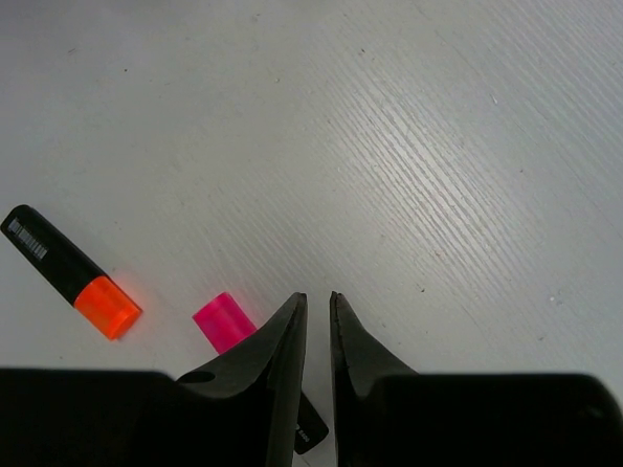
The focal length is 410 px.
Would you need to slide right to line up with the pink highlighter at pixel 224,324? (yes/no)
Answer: no
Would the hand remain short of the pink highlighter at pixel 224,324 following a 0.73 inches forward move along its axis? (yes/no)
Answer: yes
